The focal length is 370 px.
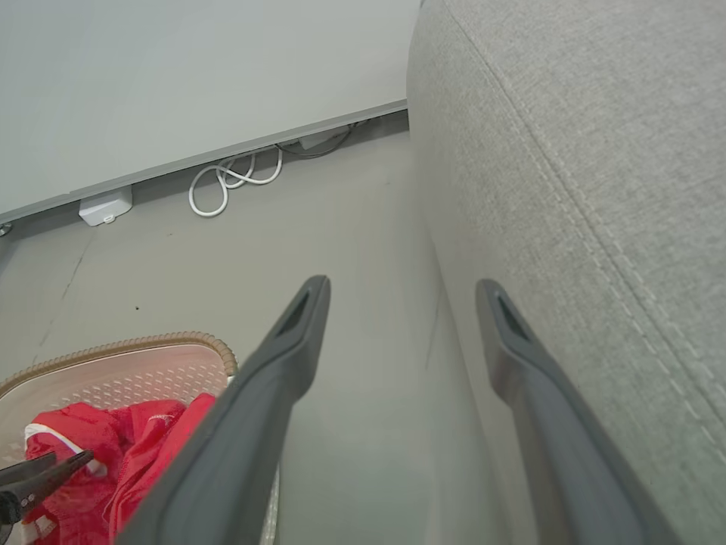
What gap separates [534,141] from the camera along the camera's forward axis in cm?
16.0

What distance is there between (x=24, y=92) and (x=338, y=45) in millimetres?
497

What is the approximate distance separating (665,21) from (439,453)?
0.405 m

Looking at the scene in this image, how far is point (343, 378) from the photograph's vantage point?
0.476 meters

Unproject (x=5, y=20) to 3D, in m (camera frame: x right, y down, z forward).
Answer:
(-0.497, -0.349, 0.524)

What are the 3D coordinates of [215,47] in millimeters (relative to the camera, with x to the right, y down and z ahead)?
(-228, -350, 587)

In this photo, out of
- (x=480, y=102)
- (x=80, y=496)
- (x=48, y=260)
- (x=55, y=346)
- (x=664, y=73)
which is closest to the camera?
(x=664, y=73)

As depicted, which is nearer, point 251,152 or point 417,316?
point 417,316

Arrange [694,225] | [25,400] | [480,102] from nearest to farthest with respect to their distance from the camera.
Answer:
1. [694,225]
2. [480,102]
3. [25,400]

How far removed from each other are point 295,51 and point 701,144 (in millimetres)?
624

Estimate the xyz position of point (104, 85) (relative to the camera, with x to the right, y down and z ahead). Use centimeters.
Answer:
(-40.9, -29.6, 61.1)

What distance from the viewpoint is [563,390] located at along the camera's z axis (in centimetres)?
6.7

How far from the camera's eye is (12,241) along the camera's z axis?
840mm

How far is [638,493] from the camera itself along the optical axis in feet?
0.167

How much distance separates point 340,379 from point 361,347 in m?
0.050

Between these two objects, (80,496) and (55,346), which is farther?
(55,346)

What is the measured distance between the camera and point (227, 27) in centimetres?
56.7

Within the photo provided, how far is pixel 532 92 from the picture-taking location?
171mm

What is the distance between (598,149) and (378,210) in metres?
0.514

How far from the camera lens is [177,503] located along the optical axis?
0.181 feet

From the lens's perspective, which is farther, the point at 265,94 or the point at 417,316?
the point at 265,94

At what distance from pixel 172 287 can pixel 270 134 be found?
325 millimetres

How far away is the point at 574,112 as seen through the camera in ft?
0.491
